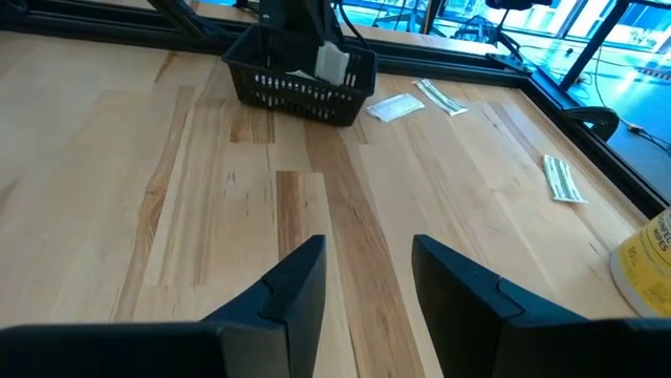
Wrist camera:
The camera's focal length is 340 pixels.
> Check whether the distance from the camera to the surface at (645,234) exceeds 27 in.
Nope.
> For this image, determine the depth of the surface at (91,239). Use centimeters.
Roughly 23.2 cm.
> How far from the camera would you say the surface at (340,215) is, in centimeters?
Roughly 29.2 cm.
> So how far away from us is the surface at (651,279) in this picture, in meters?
Roughly 0.267 m.
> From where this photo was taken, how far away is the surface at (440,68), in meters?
Roughly 0.522 m.
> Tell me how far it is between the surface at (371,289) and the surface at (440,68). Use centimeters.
Roughly 39.9 cm.
